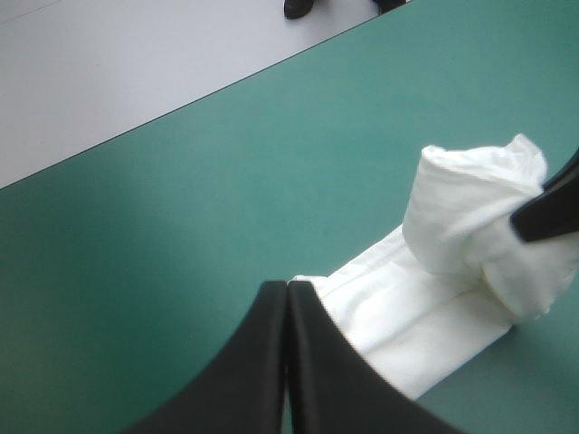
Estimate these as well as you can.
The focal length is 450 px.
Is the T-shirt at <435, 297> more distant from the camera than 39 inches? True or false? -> False.
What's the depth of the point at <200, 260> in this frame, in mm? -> 515
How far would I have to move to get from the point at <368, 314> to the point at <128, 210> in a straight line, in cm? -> 31
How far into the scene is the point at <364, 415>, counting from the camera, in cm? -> 6
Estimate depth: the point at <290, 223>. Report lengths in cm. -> 53
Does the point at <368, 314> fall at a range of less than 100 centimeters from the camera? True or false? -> True.
